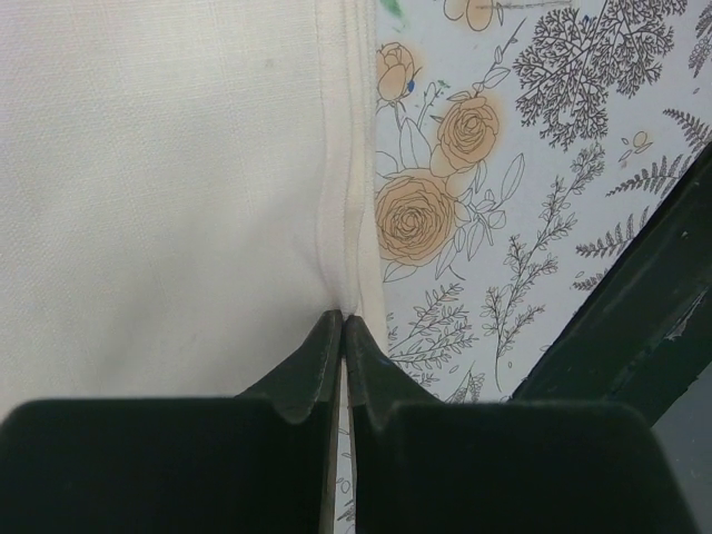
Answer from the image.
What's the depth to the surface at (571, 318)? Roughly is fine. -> 230 millimetres.
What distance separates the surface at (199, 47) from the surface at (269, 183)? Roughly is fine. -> 46 millimetres.
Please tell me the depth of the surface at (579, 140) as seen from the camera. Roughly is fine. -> 190 millimetres.
